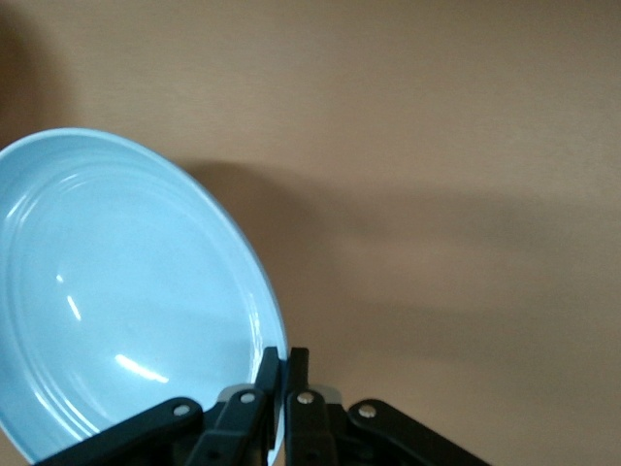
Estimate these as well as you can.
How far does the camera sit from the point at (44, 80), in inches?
9.4 inches
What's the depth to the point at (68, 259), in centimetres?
17.7 centimetres
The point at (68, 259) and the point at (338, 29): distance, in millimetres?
192 millimetres
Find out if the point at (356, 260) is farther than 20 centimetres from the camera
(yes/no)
Yes
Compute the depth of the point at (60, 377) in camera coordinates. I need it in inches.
7.4 inches
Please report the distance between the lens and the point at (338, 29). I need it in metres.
0.221 metres
